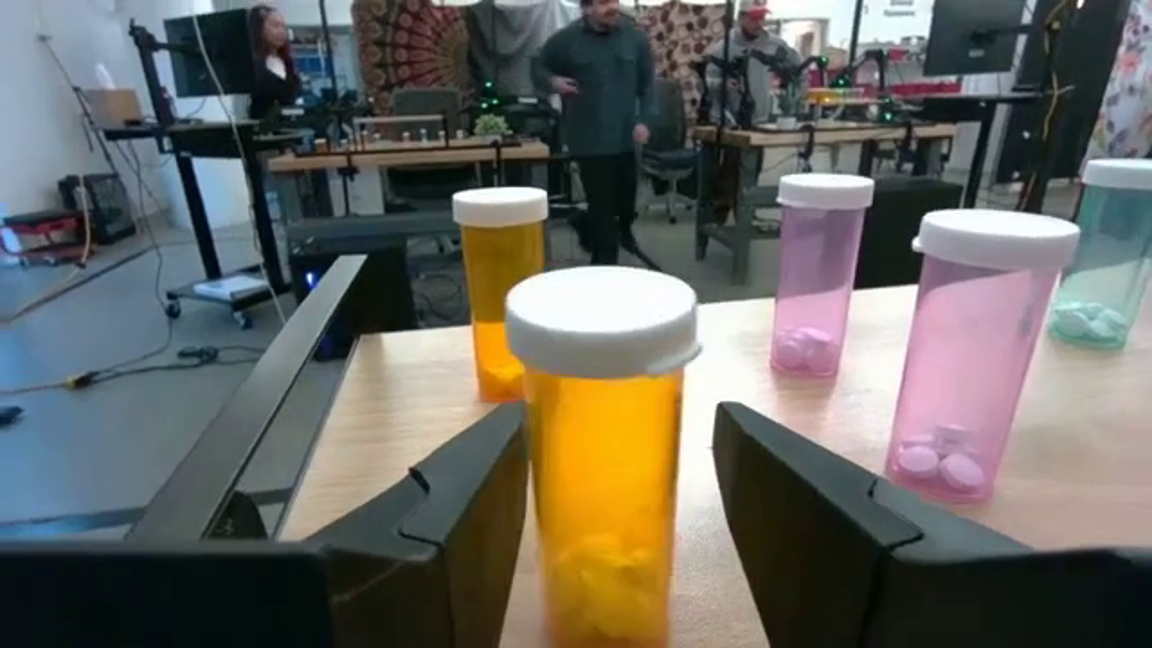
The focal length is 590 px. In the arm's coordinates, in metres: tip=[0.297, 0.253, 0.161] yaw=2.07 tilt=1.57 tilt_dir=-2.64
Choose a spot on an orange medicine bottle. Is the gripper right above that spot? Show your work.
Orange medicine bottle: at (602, 321)
Where the gripper would land: (631, 551)
Offset right in the image ≈ -0.006 m
Offset up in the image ≈ -0.022 m, after correcting for the viewing angle (in raw pixels, the point is above the landing spot)
Image right, in the arm's axes = (cos(yaw), sin(yaw)) = (cos(2.07), sin(2.07)) = (-0.479, 0.878)
Image up, in the arm's axes = (-sin(yaw), cos(yaw)) = (-0.878, -0.479)
Move = offset right * image right + offset up * image up = -0.006 * (-0.479, 0.878) + (-0.022) * (-0.878, -0.479) = (0.022, 0.005) m
Target = tip + move = (0.297, 0.253) + (0.022, 0.005) = (0.319, 0.258) m
Distance to move = sqrt(0.022^2 + 0.005^2) = 0.023 m
Lined up (within 0.02 m)? 0.023 >= 0.02, so no
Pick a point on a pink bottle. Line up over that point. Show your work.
Pink bottle: at (825, 198)
Where the gripper would land: (631, 551)
Offset right in the image ≈ 0.061 m
Offset up in the image ≈ 0.075 m
Image right, in the arm's axes = (cos(yaw), sin(yaw)) = (cos(2.07), sin(2.07)) = (-0.479, 0.878)
Image up, in the arm's axes = (-sin(yaw), cos(yaw)) = (-0.878, -0.479)
Move = offset right * image right + offset up * image up = 0.061 * (-0.479, 0.878) + 0.075 * (-0.878, -0.479) = (-0.095, 0.018) m
Target = tip + move = (0.297, 0.253) + (-0.095, 0.018) = (0.202, 0.271) m
Distance to move = sqrt((-0.095)^2 + 0.018^2) = 0.097 m
Lined up before the move (within 0.02 m)? 0.097 >= 0.02, so no
